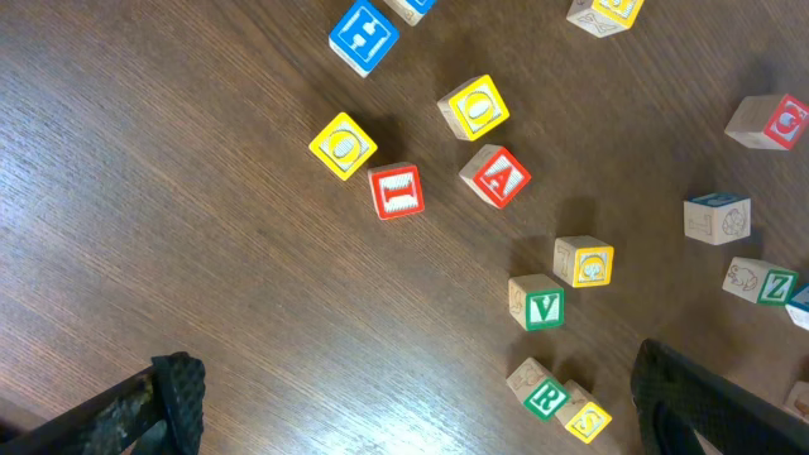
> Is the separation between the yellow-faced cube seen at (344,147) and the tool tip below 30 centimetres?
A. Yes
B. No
A
